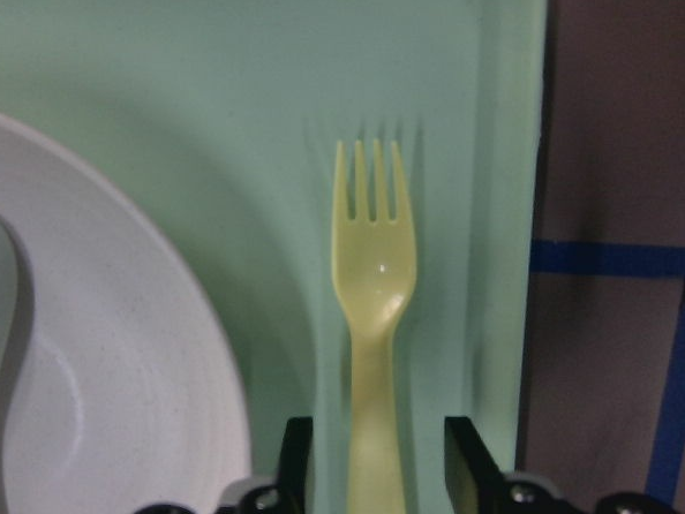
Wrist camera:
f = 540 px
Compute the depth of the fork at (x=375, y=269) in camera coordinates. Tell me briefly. It's about 16.6cm away.
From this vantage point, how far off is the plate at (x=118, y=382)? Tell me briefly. Its depth is about 17.6cm.
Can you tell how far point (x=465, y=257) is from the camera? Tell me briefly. 16.6cm or so.
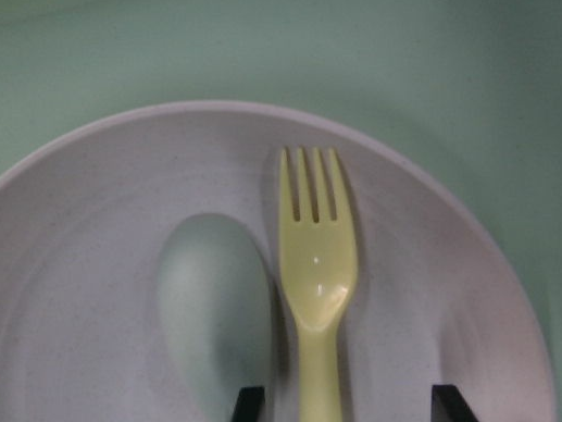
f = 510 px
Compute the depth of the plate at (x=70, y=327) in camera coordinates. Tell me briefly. It's about 17.1cm away.
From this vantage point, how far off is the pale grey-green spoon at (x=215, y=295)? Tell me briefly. Its depth is about 15.9cm.
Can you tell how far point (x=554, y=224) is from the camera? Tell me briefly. 16.3cm or so.
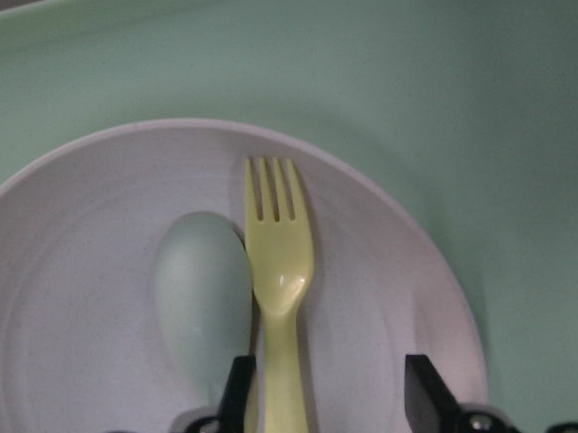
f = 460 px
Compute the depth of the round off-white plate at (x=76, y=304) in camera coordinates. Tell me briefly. It's about 17.6cm away.
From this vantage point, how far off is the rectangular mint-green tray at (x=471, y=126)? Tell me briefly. Its depth is about 17.1cm.
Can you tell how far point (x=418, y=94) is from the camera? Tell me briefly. 17.1cm or so.
